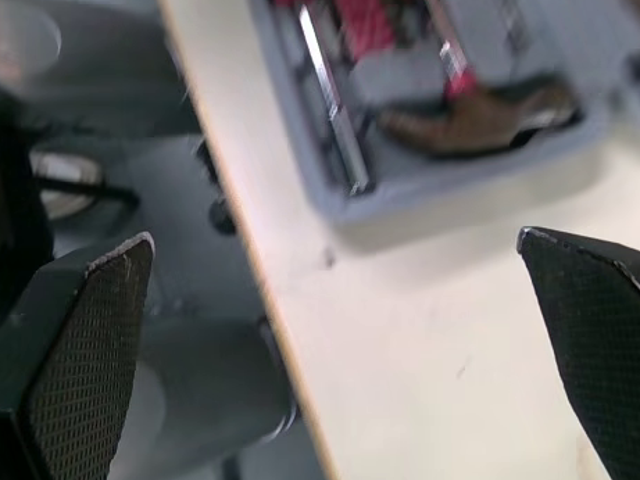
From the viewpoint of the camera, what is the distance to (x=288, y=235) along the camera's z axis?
227mm

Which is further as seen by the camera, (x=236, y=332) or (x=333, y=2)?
(x=236, y=332)

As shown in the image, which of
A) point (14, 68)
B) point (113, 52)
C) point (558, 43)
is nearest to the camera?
point (558, 43)

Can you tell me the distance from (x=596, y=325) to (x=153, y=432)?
0.898 feet

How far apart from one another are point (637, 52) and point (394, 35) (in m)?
0.094

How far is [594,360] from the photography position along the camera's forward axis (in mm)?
84

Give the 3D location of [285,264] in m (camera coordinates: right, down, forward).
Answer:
(-0.015, 0.010, 0.226)

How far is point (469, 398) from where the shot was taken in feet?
0.702

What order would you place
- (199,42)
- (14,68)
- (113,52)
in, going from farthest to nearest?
(113,52) → (14,68) → (199,42)

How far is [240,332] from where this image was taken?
1.261 ft

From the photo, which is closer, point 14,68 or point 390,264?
point 390,264

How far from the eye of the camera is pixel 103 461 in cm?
7.7

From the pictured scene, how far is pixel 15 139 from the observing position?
0.324 m

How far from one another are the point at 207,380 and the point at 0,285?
134 millimetres

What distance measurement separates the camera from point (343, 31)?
0.222 metres

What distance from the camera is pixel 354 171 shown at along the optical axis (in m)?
0.217

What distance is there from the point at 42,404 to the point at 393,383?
172mm

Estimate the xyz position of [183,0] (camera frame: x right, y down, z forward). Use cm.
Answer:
(-6.4, -11.3, 24.6)

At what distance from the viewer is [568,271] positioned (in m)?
0.091

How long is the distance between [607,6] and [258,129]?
0.149 metres

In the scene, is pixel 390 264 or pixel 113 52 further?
pixel 113 52

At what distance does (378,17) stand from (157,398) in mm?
235

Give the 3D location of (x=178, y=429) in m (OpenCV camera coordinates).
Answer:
(-0.082, 0.108, 0.314)
